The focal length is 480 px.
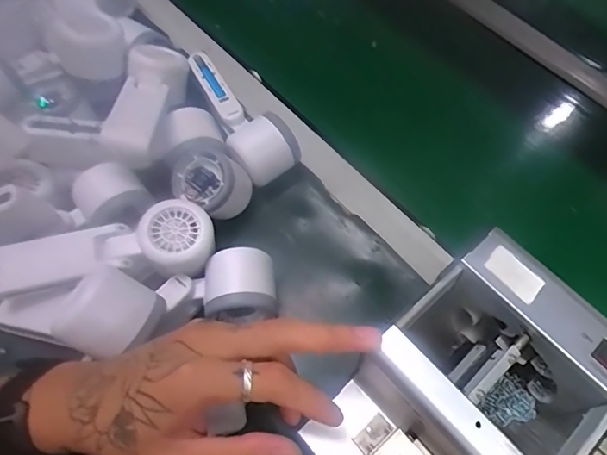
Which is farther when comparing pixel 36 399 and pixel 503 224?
pixel 503 224

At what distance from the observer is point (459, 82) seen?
948 mm

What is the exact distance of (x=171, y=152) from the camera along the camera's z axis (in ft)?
1.482

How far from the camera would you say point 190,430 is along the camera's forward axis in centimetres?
27.1

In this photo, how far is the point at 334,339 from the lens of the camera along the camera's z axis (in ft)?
0.884

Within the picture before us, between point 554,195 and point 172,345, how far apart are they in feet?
5.061

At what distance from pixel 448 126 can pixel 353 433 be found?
0.830 metres

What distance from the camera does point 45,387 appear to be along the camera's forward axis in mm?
299

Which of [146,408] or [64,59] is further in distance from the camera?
[64,59]

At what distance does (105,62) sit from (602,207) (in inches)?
60.30

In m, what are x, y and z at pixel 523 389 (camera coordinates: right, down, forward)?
(0.160, 0.118, 0.337)

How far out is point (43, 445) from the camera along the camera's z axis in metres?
0.289

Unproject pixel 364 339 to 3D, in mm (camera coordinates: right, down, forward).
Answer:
(35, 63, 270)

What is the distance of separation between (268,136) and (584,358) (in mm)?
321

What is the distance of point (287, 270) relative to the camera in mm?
472

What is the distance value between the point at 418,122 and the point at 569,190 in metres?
0.793

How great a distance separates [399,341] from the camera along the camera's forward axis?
273 millimetres

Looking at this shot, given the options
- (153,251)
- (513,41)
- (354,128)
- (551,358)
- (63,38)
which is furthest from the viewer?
(354,128)

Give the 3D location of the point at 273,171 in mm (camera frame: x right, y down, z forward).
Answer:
(-29, -56, 479)

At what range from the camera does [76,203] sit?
0.448 meters

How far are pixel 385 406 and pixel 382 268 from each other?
6.03 inches

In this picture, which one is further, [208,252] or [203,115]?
[203,115]

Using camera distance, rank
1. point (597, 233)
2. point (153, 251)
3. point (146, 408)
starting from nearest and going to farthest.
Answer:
point (146, 408), point (153, 251), point (597, 233)
